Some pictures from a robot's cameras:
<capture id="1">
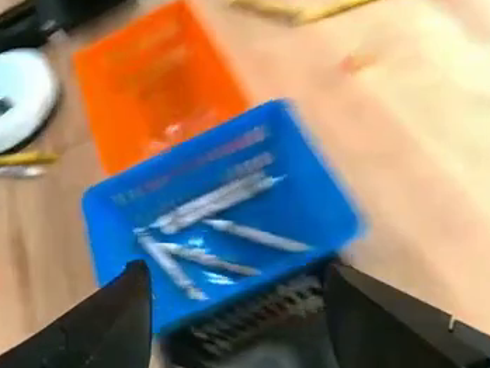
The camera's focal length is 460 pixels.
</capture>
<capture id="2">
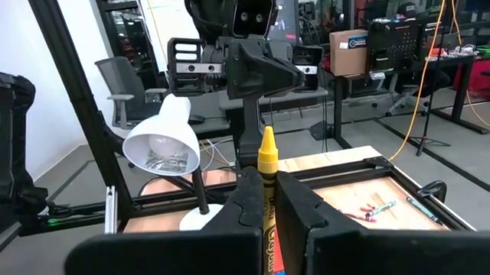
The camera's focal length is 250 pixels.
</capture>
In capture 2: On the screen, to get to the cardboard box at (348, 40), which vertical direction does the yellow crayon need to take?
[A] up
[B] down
A
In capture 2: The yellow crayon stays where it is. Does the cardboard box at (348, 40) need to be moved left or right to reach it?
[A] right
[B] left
B
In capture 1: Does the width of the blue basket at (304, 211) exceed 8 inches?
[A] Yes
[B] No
B
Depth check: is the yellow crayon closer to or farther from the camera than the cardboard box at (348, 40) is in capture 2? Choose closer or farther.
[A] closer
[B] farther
A
